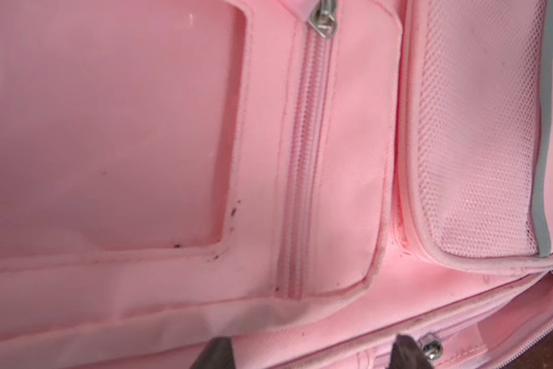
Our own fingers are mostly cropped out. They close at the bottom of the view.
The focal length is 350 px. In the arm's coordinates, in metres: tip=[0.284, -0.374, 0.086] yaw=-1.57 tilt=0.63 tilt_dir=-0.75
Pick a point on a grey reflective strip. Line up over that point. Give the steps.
Grey reflective strip: at (547, 86)
Going straight down, the gripper lands at: (285, 323)
Offset right in the image ≈ 0.137 m
Offset up in the image ≈ 0.080 m
Image right, in the arm's axes = (cos(yaw), sin(yaw)) = (cos(-1.57), sin(-1.57)) = (0.001, -1.000)
Image up, in the arm's axes = (-sin(yaw), cos(yaw)) = (1.000, 0.001)
Move = offset right × image right + offset up × image up = 0.137 × (0.001, -1.000) + 0.080 × (1.000, 0.001) = (0.080, -0.137) m
New position = tip + move = (0.284, -0.374) + (0.080, -0.137) = (0.364, -0.511) m
Distance to move = √(0.080² + (-0.137)²) = 0.159 m
Lined up to begin with (within 0.02 m)? 0.159 ≥ 0.02, so no
